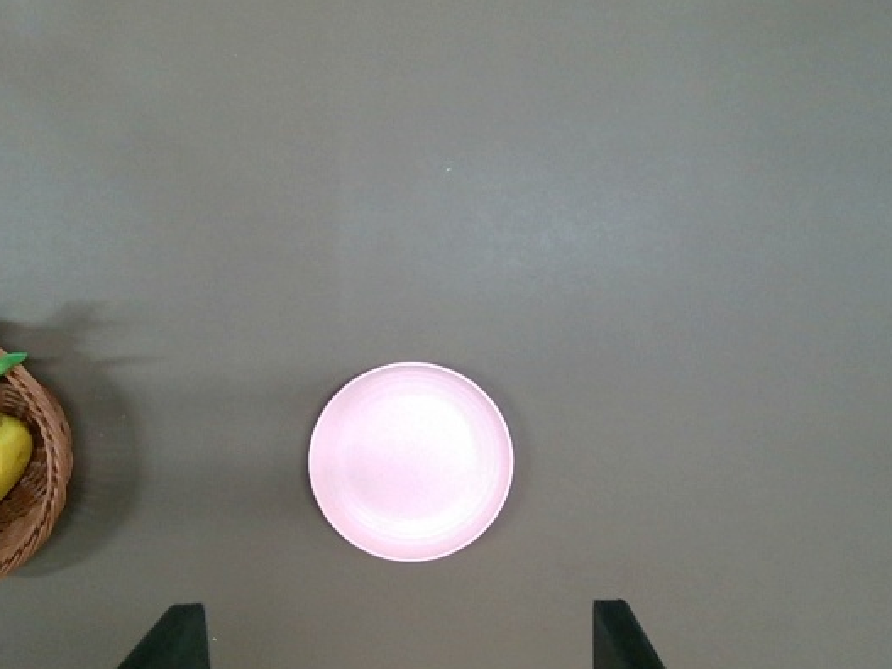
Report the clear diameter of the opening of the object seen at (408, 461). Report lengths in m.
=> 0.18 m.
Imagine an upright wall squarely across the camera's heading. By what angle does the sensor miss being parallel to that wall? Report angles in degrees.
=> 86°.
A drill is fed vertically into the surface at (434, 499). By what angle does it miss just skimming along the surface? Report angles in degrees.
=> 89°.
